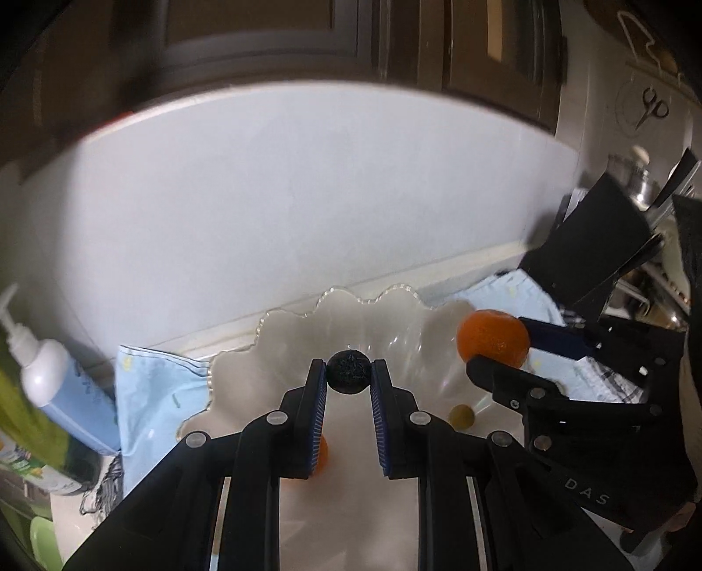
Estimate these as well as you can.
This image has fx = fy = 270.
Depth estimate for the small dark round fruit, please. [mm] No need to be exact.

113 mm

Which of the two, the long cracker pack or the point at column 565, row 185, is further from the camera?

not in the image

